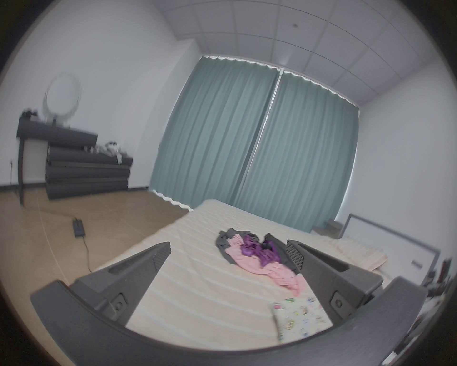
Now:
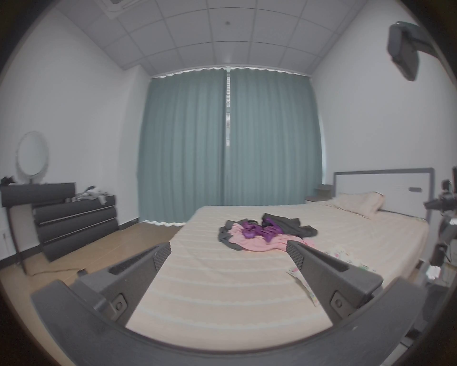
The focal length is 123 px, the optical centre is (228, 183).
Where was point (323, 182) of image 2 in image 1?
[336, 219]
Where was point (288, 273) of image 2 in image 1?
[269, 306]
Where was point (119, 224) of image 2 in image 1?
[128, 186]
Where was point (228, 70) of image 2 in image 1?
[281, 72]
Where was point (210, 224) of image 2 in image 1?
[213, 222]
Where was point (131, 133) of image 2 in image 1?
[166, 104]
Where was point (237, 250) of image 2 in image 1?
[229, 262]
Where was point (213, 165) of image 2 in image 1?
[236, 162]
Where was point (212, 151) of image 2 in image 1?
[239, 148]
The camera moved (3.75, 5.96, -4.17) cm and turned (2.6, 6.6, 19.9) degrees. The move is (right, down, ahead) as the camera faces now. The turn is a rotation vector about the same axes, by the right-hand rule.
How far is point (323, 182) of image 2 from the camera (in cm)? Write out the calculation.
In image 1: (336, 219)
Lens distortion: too large to triangulate
Estimated depth ≈ 185.5 cm
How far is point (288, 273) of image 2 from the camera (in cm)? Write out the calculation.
In image 1: (269, 306)
Lens distortion: too large to triangulate
Estimated depth ≈ 36.7 cm
